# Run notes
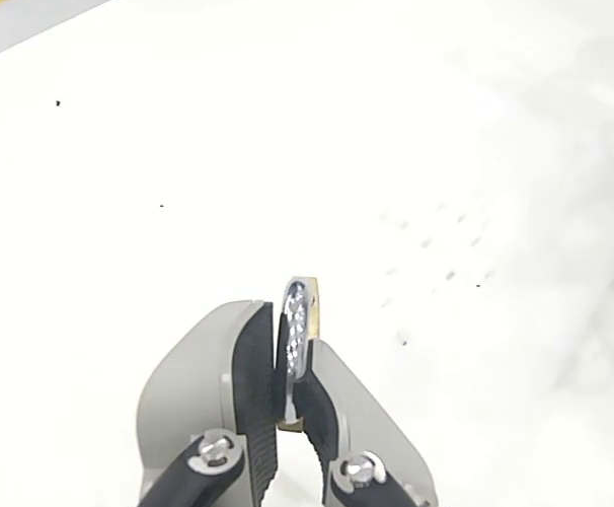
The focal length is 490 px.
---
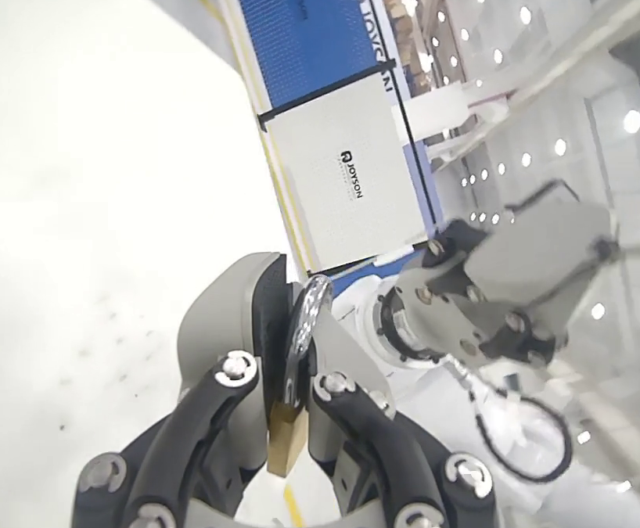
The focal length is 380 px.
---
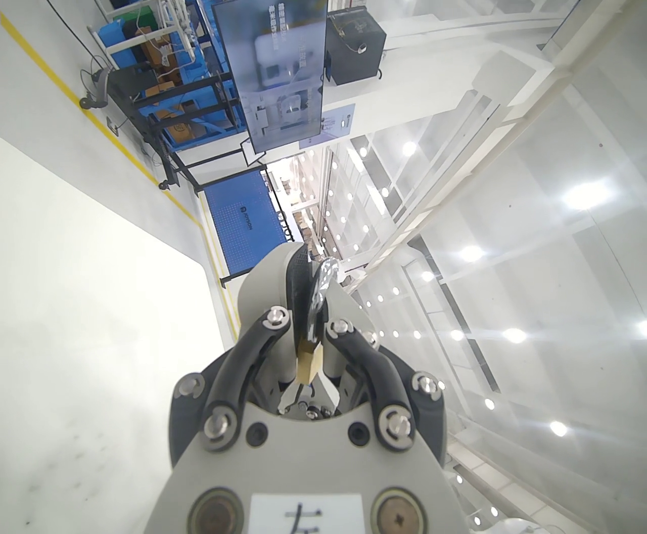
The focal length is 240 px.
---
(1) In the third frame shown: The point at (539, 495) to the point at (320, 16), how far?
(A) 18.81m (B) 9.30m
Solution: (B) 9.30m
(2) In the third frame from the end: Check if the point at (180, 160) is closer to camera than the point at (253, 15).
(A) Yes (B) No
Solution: (A) Yes
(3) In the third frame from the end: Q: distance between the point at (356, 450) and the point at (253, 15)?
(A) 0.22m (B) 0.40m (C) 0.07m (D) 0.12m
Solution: (B) 0.40m
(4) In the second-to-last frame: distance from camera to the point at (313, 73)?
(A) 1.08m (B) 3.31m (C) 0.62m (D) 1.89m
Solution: (B) 3.31m
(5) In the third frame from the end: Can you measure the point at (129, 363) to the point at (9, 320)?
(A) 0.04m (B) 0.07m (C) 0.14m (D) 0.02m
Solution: (B) 0.07m
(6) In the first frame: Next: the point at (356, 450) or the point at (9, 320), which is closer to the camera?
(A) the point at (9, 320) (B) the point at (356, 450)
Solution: (B) the point at (356, 450)
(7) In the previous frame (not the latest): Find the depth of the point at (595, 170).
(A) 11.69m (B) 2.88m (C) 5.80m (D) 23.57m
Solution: (C) 5.80m
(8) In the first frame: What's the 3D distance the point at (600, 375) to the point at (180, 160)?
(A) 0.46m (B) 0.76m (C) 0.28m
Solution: (C) 0.28m
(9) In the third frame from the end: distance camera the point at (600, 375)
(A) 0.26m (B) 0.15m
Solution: (A) 0.26m
